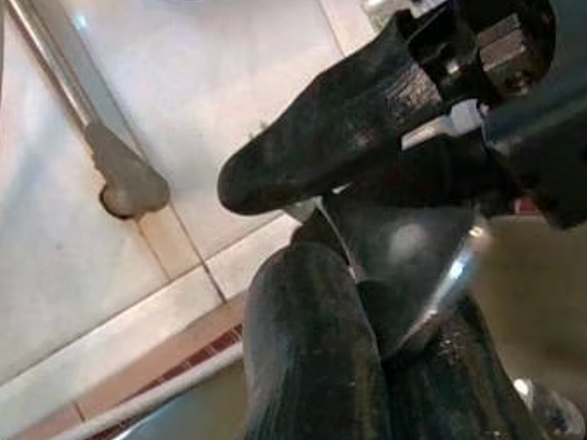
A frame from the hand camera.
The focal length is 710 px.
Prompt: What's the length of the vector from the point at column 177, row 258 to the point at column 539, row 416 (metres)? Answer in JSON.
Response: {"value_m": 0.286}

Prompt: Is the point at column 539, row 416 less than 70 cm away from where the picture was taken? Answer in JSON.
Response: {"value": true}

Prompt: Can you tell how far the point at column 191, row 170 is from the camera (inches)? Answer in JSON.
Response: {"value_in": 21.3}

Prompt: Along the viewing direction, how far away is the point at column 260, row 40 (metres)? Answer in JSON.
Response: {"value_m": 0.569}

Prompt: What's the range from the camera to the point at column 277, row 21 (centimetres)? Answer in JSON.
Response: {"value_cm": 57.6}

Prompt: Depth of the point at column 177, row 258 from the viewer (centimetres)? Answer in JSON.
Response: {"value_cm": 53.7}

